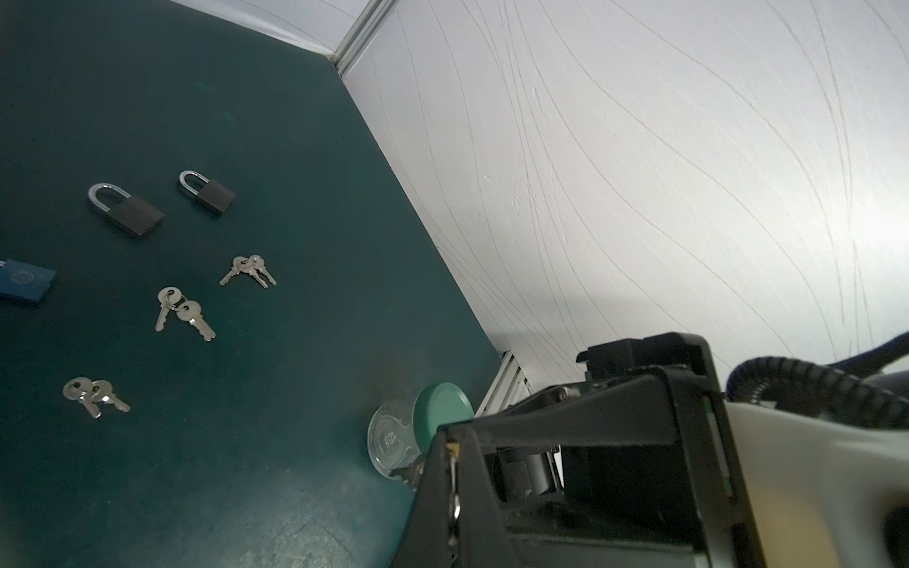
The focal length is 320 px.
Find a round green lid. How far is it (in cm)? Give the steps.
Location: (443, 405)
Opposite edges: (413, 429), (463, 392)
Apparent span = √((463 - 413)² + (429 - 392)²) = 62 px
Real span ≈ 7.1 cm
Depth = focal length × real span / apparent span = 320 × 7.1 / 62 = 36.6 cm
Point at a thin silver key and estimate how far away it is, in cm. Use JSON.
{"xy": [102, 389], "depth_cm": 24.1}
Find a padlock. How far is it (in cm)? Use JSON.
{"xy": [134, 216], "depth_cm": 29.4}
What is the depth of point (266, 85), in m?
0.508
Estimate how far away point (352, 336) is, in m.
0.431
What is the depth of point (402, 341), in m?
0.497
